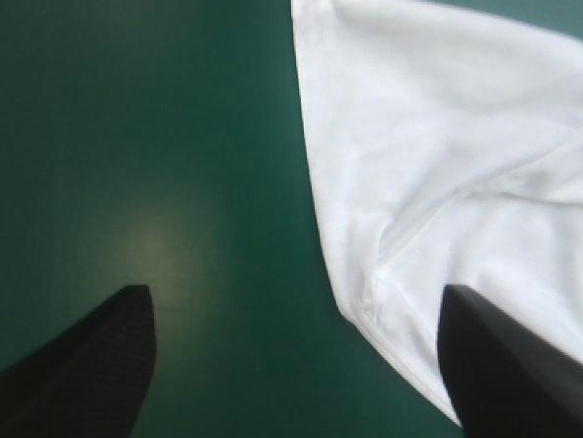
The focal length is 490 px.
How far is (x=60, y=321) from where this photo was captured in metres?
0.308

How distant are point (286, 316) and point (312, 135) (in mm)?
107

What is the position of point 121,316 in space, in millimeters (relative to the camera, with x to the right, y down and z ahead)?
(-34, 20, 101)

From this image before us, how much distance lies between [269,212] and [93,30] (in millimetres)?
157

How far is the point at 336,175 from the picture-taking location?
0.917ft

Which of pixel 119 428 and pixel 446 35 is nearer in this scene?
pixel 119 428

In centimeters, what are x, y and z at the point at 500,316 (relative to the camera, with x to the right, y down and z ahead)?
(4.2, 2.0, 10.0)

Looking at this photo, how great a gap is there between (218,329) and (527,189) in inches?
7.56

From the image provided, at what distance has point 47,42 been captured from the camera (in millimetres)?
300

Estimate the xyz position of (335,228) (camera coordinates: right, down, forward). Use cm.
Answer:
(2.6, 0.5, 28.1)

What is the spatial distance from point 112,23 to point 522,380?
0.297m

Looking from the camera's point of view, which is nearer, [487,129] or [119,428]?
[119,428]

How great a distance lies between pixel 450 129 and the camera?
269 millimetres

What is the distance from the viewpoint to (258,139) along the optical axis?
0.285 metres

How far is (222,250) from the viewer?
0.292 meters

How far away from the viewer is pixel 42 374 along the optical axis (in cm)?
8.0

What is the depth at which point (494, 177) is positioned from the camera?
0.875 ft

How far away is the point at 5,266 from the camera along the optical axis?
31.1 centimetres

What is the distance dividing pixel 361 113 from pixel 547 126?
100 mm

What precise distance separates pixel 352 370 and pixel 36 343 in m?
0.195

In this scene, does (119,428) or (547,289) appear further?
(547,289)
